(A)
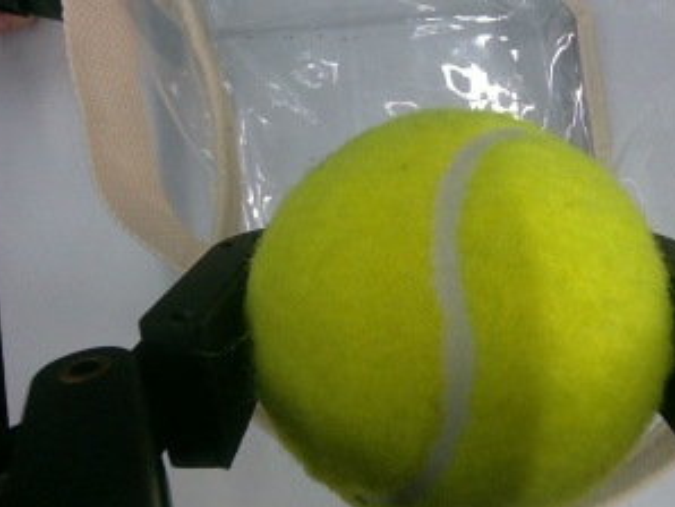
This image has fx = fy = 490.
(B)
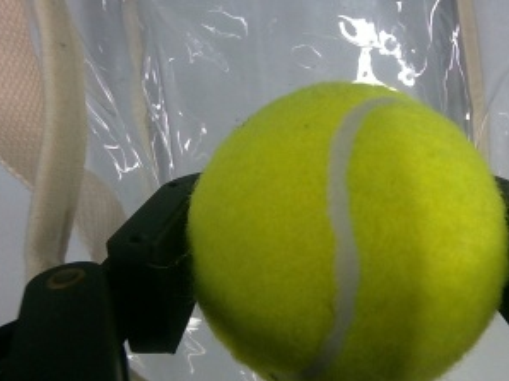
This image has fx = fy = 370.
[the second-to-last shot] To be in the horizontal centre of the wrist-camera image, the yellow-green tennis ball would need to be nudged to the left.
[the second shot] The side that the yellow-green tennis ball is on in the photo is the right.
